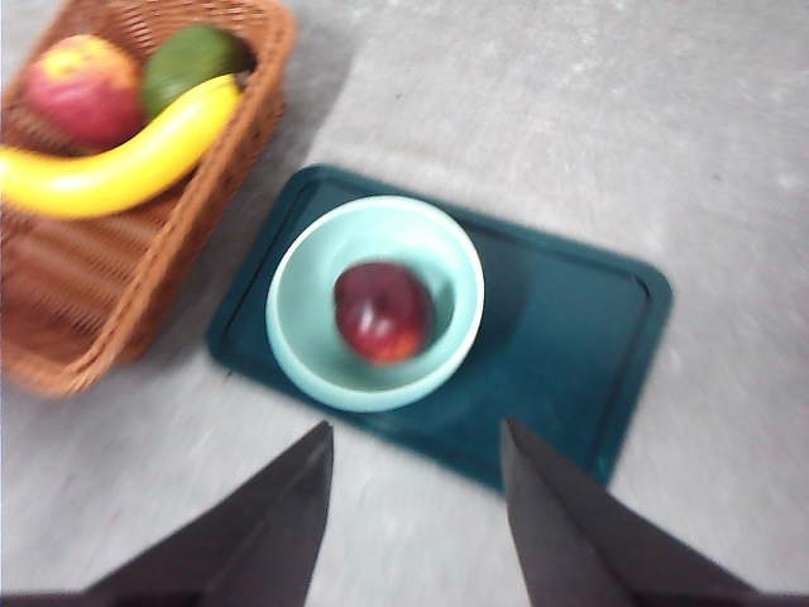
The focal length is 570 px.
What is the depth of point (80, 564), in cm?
35.1
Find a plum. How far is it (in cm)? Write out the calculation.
Position in the image: (382, 312)
Endpoints: (381, 261), (386, 364)
Size in pixels = sqrt((386 - 381)**2 + (364 - 261)**2) = 103 px
Physical size ~ 5.8 cm
Depth = focal length * physical size / size in pixels = 570 * 5.8 / 103 = 32.1 cm
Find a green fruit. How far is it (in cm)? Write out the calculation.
Position in the image: (191, 61)
Endpoints: (141, 87), (240, 37)
Size in pixels = sqrt((240 - 141)**2 + (87 - 37)**2) = 111 px
Physical size ~ 7.4 cm
Depth = focal length * physical size / size in pixels = 570 * 7.4 / 111 = 38.0 cm
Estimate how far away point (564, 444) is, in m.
0.325
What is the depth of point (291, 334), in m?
0.325
